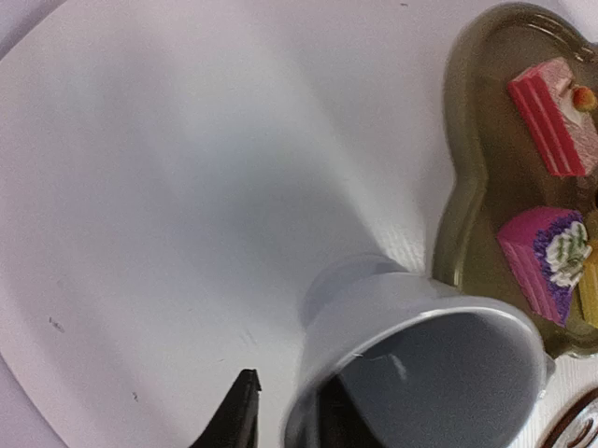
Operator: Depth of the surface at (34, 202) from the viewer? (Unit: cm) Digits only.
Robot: 16.1
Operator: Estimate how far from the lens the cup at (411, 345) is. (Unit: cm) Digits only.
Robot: 14.7
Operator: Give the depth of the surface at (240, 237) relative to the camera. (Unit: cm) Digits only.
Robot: 16.3
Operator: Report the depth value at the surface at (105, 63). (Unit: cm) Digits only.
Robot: 15.2
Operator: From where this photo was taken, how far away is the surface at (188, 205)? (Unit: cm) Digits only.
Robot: 16.1
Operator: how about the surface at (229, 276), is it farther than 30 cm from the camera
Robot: no
